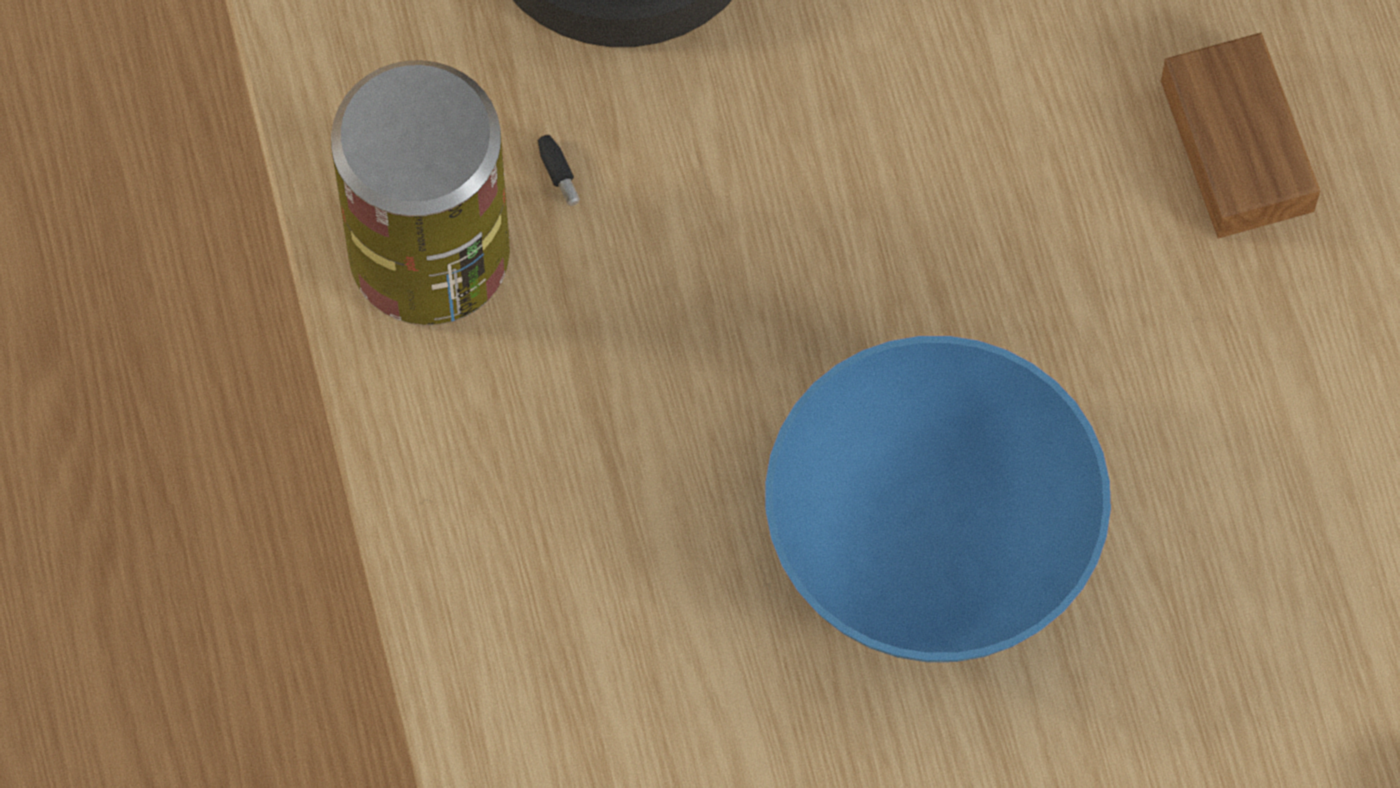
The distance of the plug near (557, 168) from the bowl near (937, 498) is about 0.21 m.
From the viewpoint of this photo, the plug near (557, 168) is 2.17 m away.
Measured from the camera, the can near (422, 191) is 2.04 m away.
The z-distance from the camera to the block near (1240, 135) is 2.16 m.
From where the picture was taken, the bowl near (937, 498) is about 2.12 m away.
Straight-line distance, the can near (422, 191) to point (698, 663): 0.22 m.
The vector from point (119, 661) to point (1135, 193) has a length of 1.06 m.
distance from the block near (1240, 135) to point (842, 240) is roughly 0.17 m
